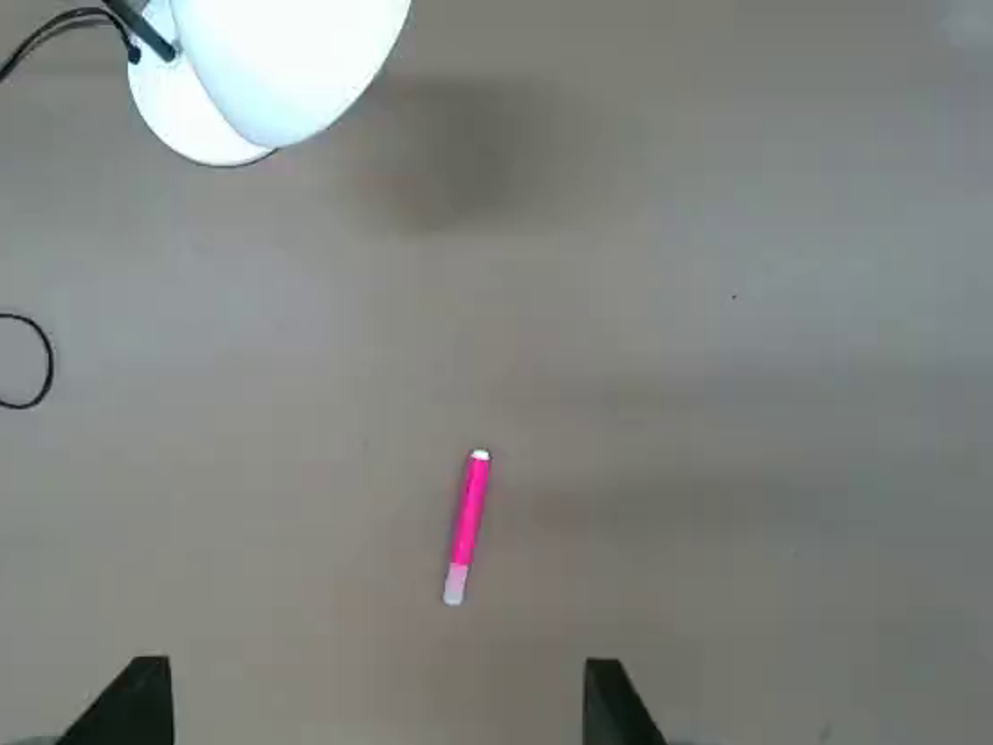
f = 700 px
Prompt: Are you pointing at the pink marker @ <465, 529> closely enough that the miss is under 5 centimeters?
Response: No

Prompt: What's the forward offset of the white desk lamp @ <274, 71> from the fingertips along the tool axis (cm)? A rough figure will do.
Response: 14 centimeters

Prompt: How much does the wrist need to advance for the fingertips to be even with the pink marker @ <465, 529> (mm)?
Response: 419 millimeters

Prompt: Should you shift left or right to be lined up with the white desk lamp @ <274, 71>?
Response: Left

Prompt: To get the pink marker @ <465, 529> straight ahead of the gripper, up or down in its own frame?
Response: Down

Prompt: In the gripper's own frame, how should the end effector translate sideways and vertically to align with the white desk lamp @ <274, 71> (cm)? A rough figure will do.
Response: 5 centimeters left; 18 centimeters up

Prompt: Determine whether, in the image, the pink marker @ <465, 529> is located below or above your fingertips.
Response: Above

